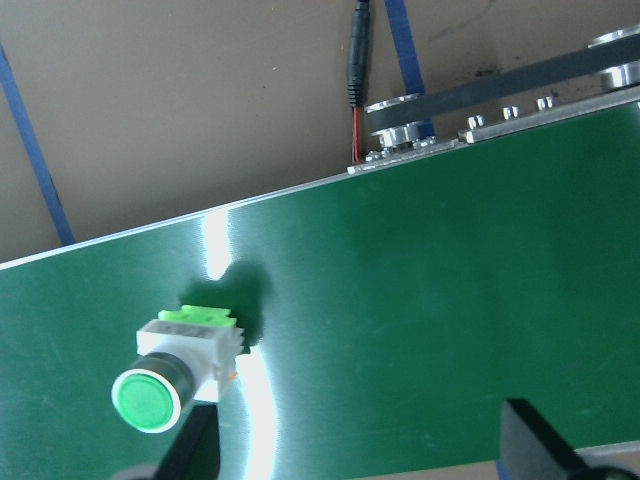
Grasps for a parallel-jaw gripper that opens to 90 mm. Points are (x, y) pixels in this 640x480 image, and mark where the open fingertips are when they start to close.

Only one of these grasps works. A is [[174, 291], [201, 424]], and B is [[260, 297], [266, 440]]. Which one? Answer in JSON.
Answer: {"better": "A", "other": "misses"}

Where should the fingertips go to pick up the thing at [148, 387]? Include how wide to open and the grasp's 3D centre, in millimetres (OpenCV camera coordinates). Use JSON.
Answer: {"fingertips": [[125, 356], [252, 365]], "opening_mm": 65, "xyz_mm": [-66, 59, 223]}

